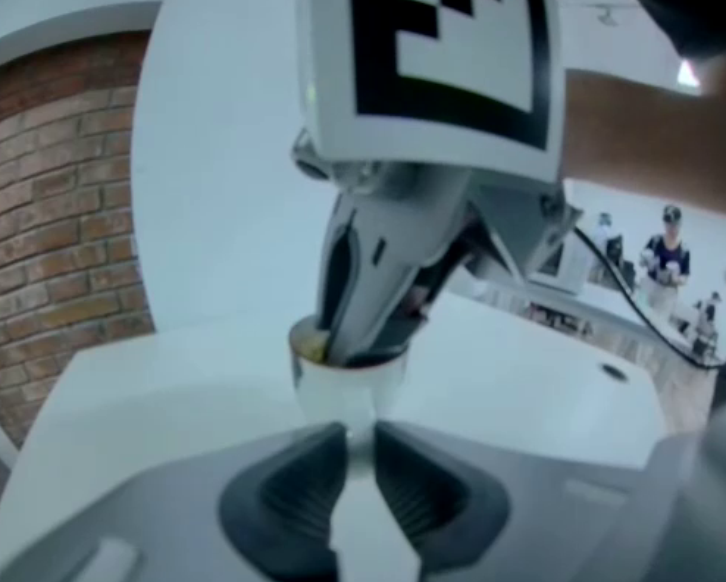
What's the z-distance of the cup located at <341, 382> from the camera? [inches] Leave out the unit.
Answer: 4.3
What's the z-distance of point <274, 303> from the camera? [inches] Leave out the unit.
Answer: 16.1
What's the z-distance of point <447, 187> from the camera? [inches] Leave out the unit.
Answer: 2.6
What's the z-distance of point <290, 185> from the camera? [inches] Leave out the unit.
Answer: 14.5
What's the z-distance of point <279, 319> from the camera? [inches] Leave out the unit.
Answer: 14.5
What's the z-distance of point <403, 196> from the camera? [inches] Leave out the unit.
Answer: 3.3
